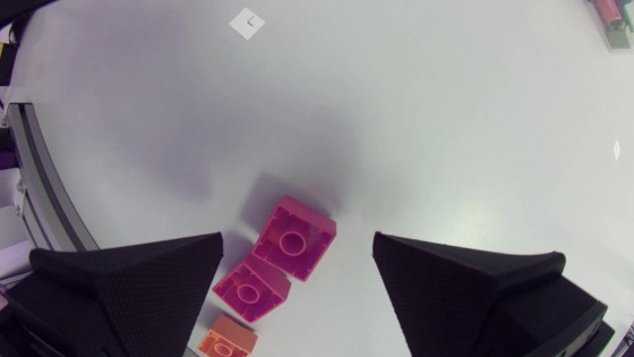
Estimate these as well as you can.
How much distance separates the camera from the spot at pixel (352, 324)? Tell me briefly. 15.1 cm or so.
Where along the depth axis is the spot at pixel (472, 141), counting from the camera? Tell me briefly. It's about 12.9 cm away.
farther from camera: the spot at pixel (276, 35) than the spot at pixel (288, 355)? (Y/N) N
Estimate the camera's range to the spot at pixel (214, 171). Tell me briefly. Its depth is about 14.2 cm.
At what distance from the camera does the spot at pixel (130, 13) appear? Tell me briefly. Close to 12.9 cm.
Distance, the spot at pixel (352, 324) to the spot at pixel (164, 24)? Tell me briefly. Roughly 24.1 cm.
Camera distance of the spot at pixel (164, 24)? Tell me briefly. Somewhere near 13.0 cm.
